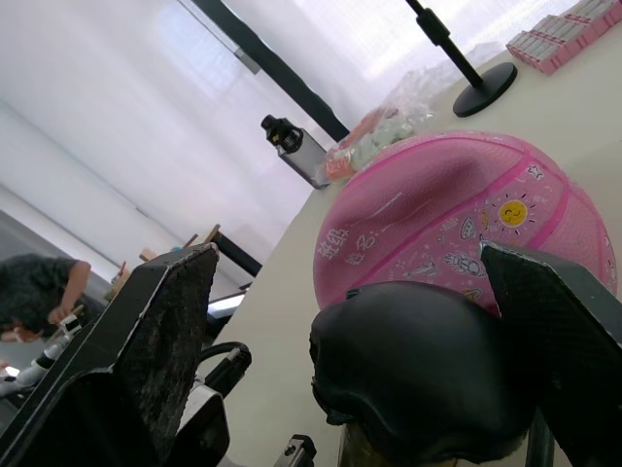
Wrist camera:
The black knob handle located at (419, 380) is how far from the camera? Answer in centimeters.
7 centimeters

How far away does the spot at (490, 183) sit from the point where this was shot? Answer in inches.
7 inches

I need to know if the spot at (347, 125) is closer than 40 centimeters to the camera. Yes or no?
no

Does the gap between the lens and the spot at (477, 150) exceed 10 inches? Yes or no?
no

